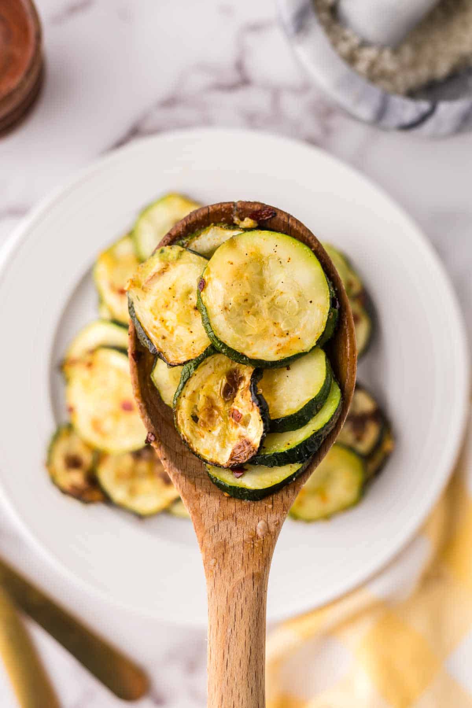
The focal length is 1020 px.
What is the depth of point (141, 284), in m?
0.340
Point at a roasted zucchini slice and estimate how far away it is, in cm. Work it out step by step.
Pixel: (264, 299)
Endpoints: (246, 232), (282, 365)
Span in the image = √((282 − 246)² + (365 − 232)²) = 138 px
Real span ≈ 4.4 cm
Distance = focal length × real span ÷ span in the image = 1020 × 4.4 ÷ 138 = 32.5 cm
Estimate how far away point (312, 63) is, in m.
0.409
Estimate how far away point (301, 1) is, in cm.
40.8
